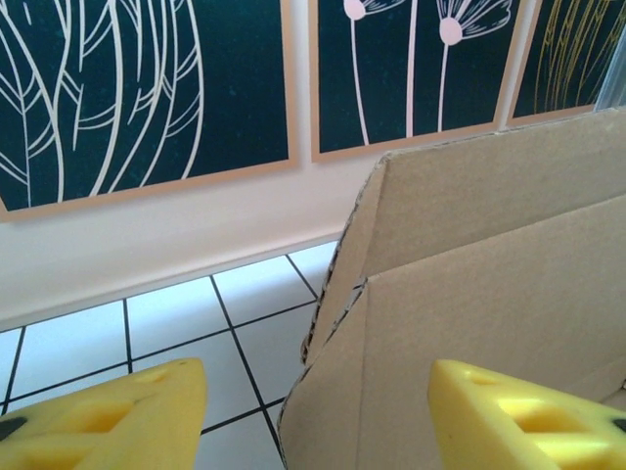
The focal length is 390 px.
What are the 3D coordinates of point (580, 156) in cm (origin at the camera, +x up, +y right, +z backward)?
(2.8, 9.5, -13.5)

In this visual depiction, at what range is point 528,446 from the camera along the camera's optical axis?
57 millimetres

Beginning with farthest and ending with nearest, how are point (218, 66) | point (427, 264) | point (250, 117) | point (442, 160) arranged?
1. point (250, 117)
2. point (218, 66)
3. point (427, 264)
4. point (442, 160)

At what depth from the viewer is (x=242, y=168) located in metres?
0.471

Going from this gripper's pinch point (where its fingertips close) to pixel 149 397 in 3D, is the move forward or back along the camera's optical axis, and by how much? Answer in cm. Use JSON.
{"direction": "back", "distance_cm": 2.2}

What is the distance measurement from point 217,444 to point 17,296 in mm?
302

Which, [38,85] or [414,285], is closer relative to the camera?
[414,285]

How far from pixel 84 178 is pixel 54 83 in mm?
94

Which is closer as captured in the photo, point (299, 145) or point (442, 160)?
point (442, 160)

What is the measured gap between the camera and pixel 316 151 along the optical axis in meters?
0.503

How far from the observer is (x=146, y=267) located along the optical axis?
475 millimetres

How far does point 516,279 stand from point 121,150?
39.2 centimetres

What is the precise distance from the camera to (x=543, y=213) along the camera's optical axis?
0.472ft

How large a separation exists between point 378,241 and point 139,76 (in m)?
0.367

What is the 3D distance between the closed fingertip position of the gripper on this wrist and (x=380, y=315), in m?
0.040

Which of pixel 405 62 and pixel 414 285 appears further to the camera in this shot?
pixel 405 62

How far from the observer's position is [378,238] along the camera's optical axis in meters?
0.109

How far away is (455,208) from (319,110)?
15.38 inches

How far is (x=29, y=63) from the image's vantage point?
1.118 ft

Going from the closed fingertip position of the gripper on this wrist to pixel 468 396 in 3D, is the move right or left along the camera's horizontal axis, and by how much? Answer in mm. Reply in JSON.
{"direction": "right", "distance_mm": 29}

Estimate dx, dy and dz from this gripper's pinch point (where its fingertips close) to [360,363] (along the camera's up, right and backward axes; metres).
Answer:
(-0.010, 0.016, -0.041)

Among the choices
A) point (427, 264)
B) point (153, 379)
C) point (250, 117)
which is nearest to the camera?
point (153, 379)

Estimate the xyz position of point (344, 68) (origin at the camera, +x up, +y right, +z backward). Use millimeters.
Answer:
(204, 41, -465)

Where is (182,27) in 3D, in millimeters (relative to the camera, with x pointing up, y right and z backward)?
(205, -126, -376)

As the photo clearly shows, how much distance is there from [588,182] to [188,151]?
1.265 feet

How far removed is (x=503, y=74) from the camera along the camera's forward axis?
0.574 m

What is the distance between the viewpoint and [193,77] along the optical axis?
1.316 ft
